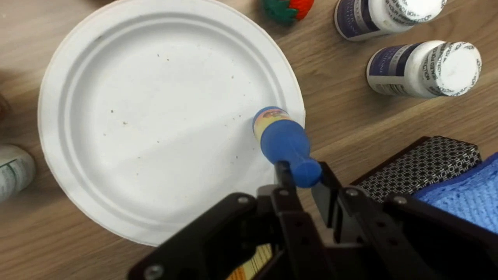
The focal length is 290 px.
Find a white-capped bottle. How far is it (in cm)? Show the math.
Pixel: (429, 69)
Edge pixels: (422, 42), (426, 98)
Apparent size = √((426 - 422)² + (98 - 42)²) = 56 px
Physical size ≈ 4.4 cm
Depth = focal length · physical size / apparent size = 290 · 4.4 / 56 = 22.8 cm
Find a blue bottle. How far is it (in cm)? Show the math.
Pixel: (279, 132)
Edge pixels: (266, 157), (307, 138)
Apparent size = √((307 - 266)² + (157 - 138)²) = 45 px
Physical size ≈ 3.0 cm
Depth = focal length · physical size / apparent size = 290 · 3.0 / 45 = 19.3 cm
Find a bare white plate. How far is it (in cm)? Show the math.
Pixel: (166, 70)
Edge pixels: (50, 167), (279, 50)
Apparent size = √((279 - 50)² + (167 - 50)²) = 257 px
Physical size ≈ 21.3 cm
Depth = focal length · physical size / apparent size = 290 · 21.3 / 257 = 24.0 cm
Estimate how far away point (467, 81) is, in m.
0.21
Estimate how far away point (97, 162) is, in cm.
25.2
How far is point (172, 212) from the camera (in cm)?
27.2
